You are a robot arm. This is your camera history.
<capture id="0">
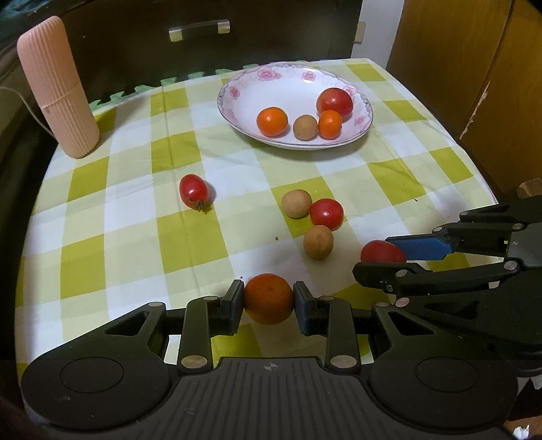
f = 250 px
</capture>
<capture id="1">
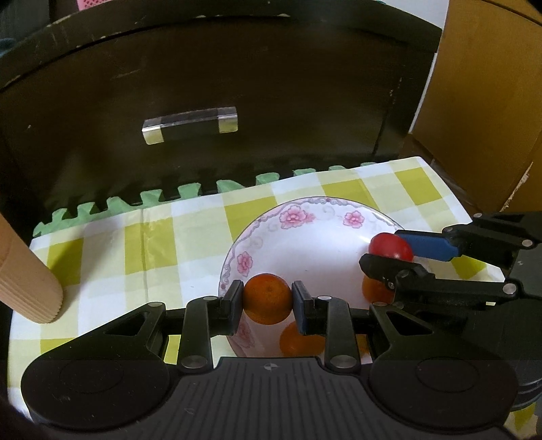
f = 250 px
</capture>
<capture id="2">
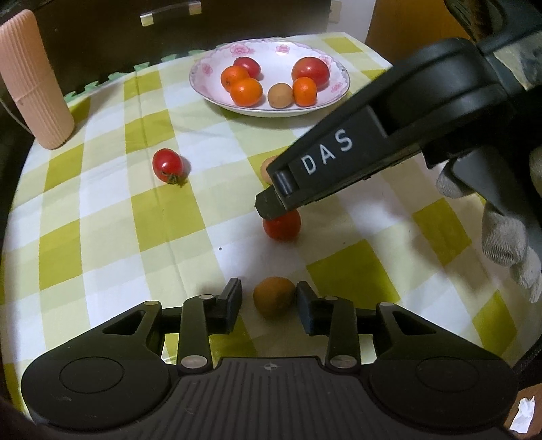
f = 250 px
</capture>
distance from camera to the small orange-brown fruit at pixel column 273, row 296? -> about 15.1 centimetres
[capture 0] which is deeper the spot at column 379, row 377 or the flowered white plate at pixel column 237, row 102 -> the flowered white plate at pixel column 237, row 102
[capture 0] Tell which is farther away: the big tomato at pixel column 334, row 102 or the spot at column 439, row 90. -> the spot at column 439, row 90
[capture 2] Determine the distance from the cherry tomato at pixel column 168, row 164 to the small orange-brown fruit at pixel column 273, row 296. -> about 13.4 centimetres
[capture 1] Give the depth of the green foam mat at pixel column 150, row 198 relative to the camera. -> about 26.6 centimetres
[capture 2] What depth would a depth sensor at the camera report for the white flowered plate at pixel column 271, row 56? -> about 29.4 centimetres
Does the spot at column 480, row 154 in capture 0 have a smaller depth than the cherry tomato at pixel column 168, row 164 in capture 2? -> no
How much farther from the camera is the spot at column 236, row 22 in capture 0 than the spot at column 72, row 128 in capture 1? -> 11.0 centimetres
